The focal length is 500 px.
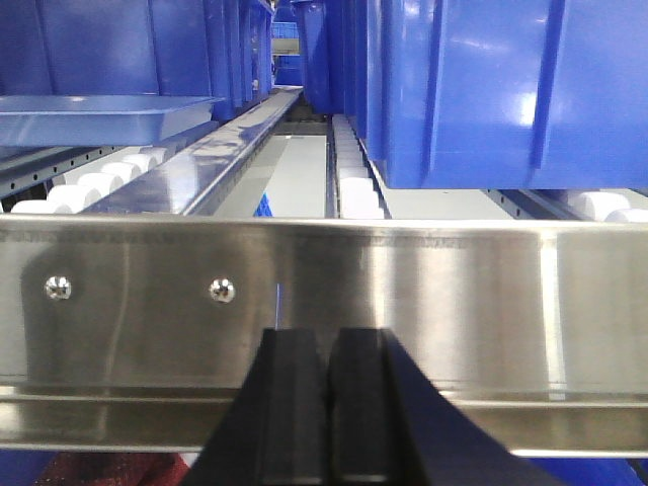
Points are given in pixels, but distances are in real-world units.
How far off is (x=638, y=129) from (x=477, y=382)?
193mm

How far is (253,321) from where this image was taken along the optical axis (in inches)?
7.62

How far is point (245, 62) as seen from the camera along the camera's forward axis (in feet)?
2.312

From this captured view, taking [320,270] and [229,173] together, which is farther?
[229,173]

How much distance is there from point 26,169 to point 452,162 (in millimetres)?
402

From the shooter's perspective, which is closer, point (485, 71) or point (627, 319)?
point (627, 319)

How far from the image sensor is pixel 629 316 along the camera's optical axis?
0.192 metres

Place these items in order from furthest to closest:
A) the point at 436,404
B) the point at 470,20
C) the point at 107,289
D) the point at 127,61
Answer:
the point at 127,61
the point at 470,20
the point at 107,289
the point at 436,404

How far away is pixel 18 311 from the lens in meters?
0.182

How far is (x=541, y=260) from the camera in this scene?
0.596 feet

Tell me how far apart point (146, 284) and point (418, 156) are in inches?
7.44

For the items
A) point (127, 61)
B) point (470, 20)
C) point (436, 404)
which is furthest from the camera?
point (127, 61)

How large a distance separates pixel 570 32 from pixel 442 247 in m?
0.173

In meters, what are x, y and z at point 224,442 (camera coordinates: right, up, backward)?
(-0.015, -0.032, -0.074)

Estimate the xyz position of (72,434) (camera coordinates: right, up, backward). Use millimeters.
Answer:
(-94, -79, -189)

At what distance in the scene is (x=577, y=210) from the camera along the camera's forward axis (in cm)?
31.8

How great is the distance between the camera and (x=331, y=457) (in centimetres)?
7.5

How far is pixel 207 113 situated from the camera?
0.557m

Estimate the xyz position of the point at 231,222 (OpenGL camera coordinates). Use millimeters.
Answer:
(-34, 1, -187)

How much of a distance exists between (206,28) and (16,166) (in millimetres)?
276

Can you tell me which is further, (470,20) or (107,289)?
(470,20)

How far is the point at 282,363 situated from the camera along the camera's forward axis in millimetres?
96

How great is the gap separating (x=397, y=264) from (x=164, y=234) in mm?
87
